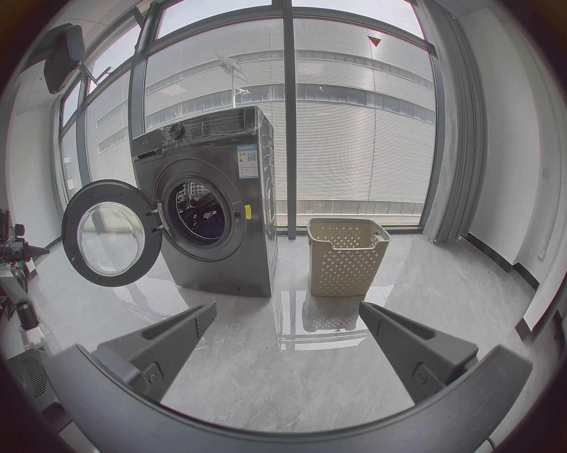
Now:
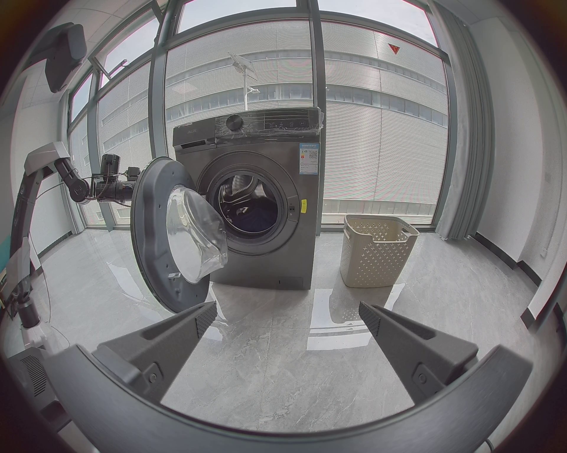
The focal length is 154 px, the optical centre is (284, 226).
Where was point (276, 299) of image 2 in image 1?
[236, 305]
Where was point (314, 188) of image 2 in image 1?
[257, 192]
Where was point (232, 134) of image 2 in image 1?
[175, 143]
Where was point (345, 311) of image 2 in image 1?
[305, 321]
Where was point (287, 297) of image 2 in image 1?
[247, 304]
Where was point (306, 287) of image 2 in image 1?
[268, 295]
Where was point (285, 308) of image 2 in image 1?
[243, 315]
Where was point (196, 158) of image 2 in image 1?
[150, 168]
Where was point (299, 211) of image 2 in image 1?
[245, 217]
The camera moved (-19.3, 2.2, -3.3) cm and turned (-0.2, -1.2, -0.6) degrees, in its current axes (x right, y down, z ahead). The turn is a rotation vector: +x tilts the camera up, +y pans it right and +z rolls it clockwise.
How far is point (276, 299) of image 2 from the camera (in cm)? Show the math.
In image 1: (236, 305)
Lens distortion: too large to triangulate
Depth by eye ~ 75.3 cm
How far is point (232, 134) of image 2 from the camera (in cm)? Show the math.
In image 1: (175, 143)
Lens distortion: too large to triangulate
Depth by eye ~ 47.7 cm
